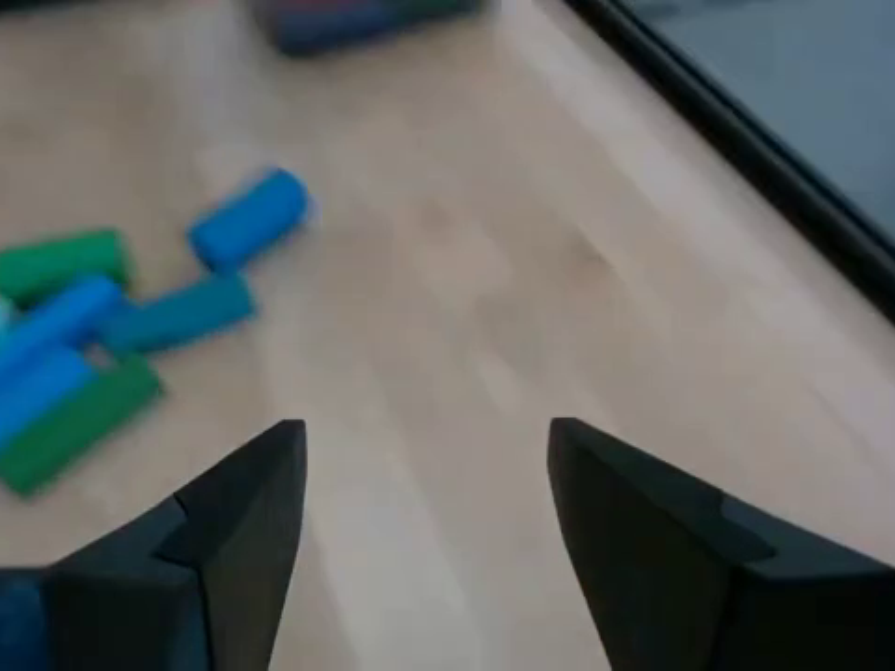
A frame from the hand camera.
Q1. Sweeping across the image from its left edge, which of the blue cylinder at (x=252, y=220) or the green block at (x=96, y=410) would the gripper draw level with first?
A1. the green block

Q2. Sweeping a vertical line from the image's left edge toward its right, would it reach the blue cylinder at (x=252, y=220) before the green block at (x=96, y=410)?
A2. no

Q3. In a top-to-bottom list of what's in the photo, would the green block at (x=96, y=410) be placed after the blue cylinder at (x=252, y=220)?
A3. yes

